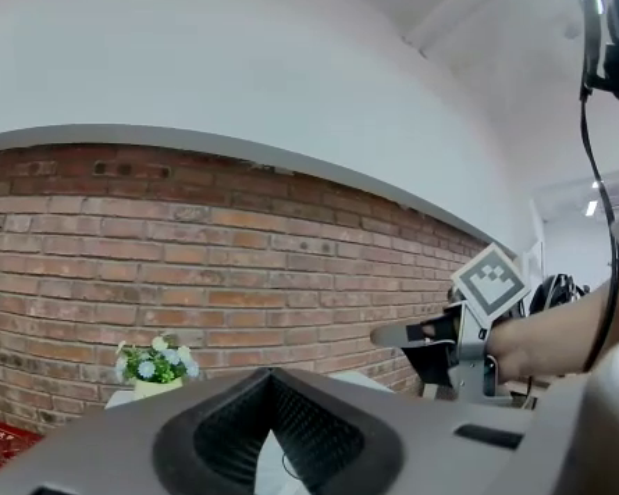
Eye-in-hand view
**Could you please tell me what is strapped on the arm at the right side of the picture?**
It is a device with a square black-and-white marker on it.

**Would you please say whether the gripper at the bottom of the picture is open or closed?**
It looks closed.

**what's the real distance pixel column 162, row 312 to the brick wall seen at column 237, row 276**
22.9 centimetres.

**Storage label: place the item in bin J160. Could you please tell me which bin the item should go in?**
Bin J160

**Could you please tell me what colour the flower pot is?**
The flower pot is pale yellow.

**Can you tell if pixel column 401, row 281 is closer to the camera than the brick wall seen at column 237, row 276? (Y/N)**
N.

